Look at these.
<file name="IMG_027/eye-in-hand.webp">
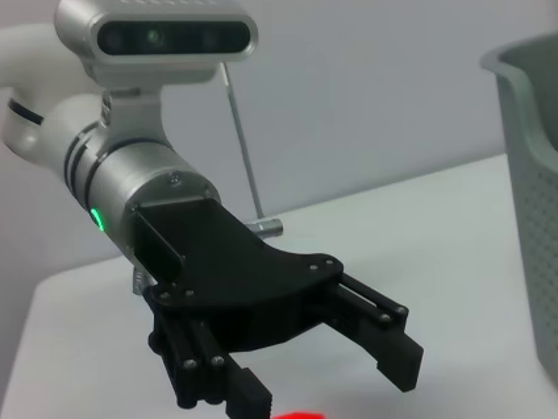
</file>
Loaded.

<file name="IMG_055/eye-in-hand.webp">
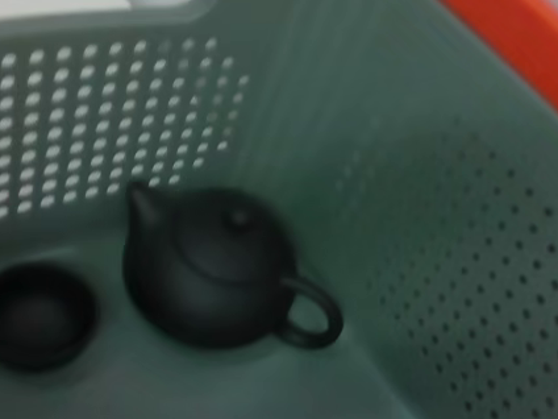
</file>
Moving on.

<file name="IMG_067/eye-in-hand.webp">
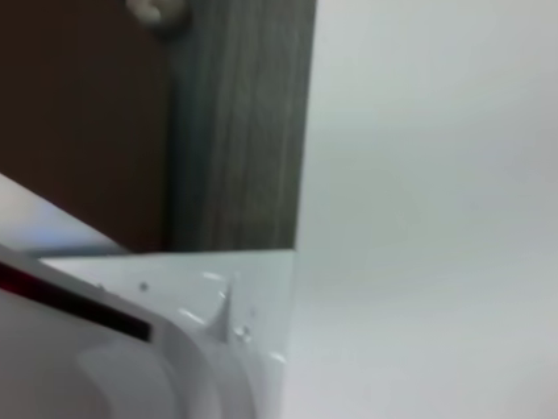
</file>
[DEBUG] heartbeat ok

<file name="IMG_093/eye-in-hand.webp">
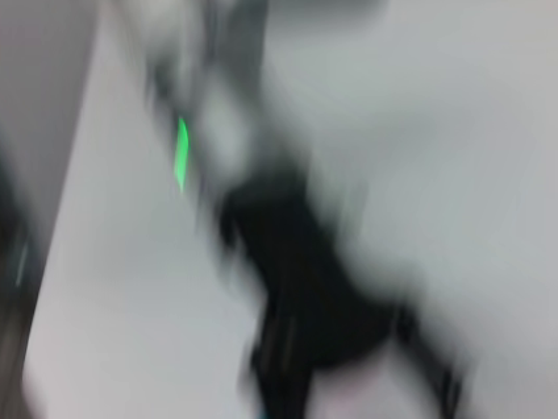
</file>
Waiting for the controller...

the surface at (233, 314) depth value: 50 centimetres
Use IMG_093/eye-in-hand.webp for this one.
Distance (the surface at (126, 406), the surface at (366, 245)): 18 centimetres
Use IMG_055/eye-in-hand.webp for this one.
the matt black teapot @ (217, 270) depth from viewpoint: 34 centimetres
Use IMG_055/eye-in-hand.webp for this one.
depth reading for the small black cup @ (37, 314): 34 centimetres
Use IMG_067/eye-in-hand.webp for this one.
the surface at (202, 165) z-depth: 125 centimetres
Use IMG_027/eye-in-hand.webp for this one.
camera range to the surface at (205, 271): 38 centimetres
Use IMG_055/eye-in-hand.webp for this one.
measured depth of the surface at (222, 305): 35 centimetres
